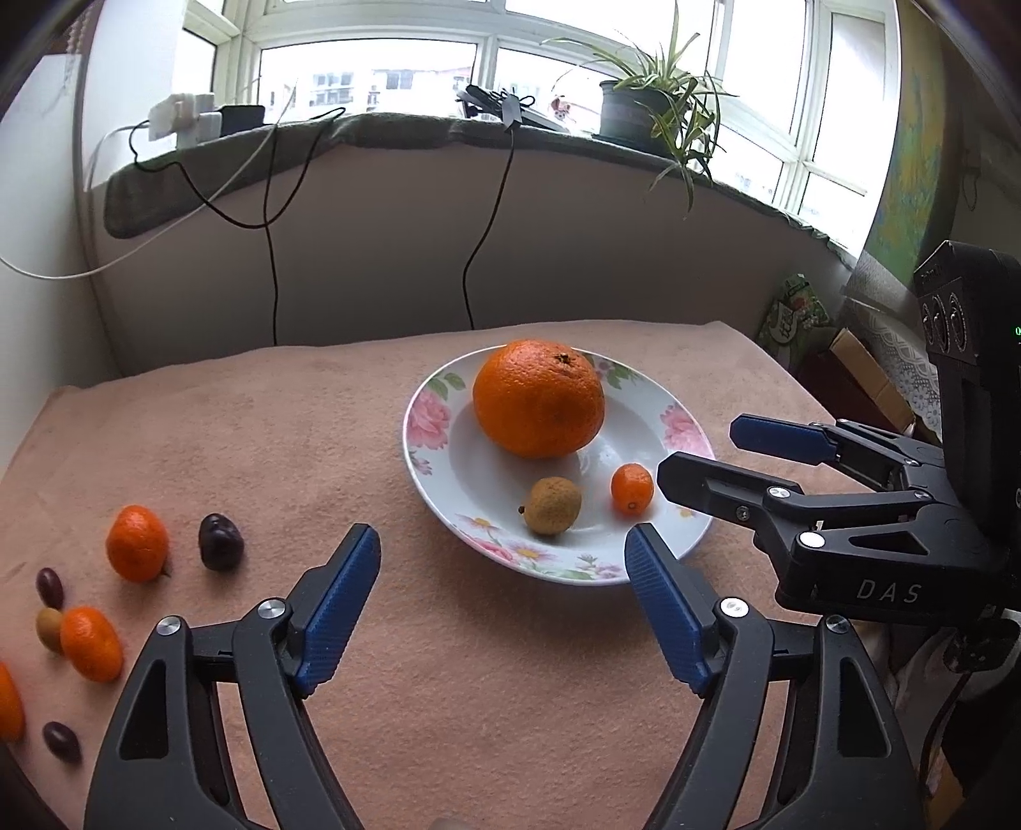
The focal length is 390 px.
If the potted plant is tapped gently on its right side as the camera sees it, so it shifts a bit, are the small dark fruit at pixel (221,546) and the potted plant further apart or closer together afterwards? closer together
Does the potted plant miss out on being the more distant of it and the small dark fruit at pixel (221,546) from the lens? no
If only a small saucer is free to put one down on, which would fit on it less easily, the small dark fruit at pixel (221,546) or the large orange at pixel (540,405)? the large orange
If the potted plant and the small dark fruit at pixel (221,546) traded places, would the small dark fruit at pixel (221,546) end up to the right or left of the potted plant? right
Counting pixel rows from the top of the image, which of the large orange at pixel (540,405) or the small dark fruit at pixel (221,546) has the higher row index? the small dark fruit
